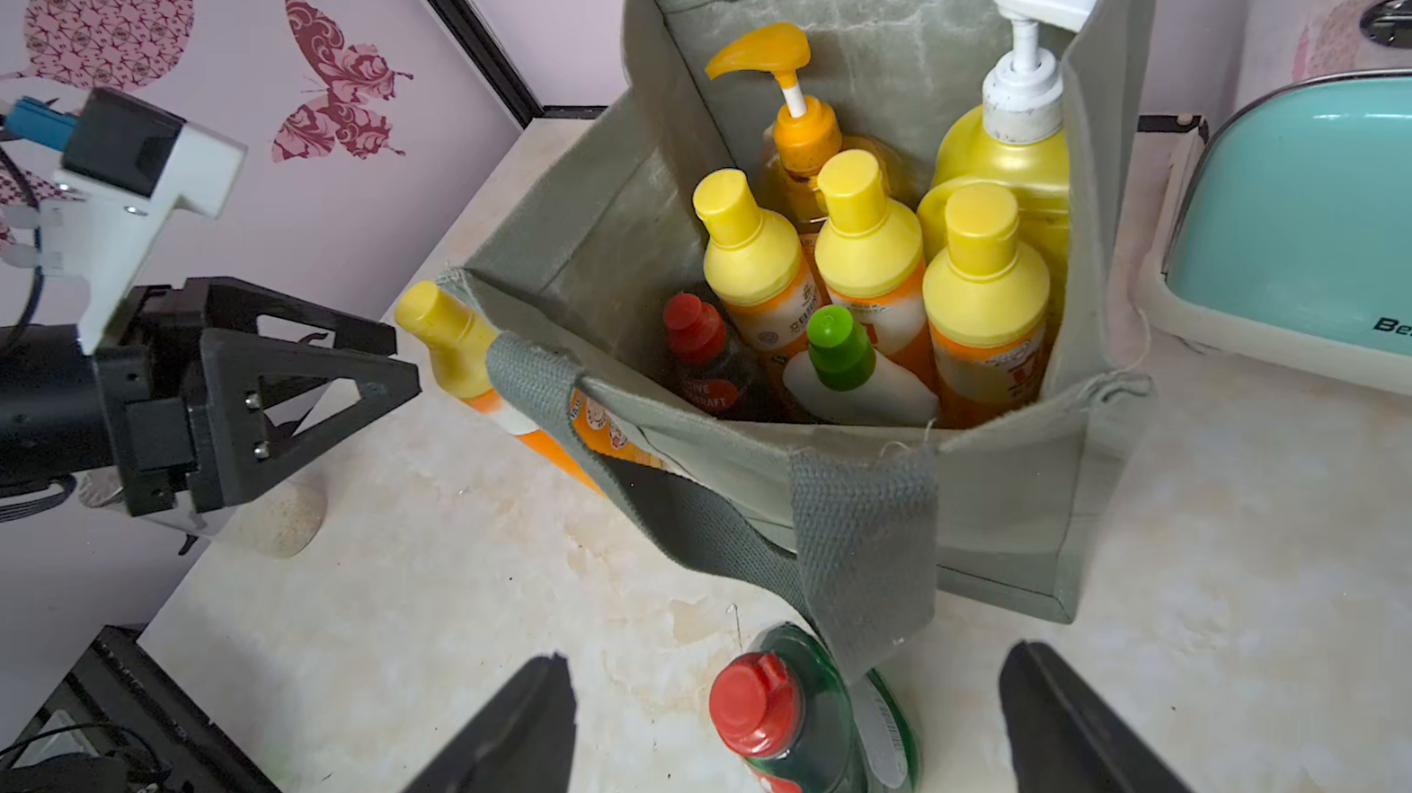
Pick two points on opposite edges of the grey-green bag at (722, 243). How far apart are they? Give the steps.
Actual span ≈ 22.5 cm
Endpoints: (493, 233), (1108, 262)
Span in the image = √((1108 - 493)² + (262 - 233)²) = 616 px
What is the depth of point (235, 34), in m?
0.628
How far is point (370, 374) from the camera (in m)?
0.287
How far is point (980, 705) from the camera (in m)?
0.362
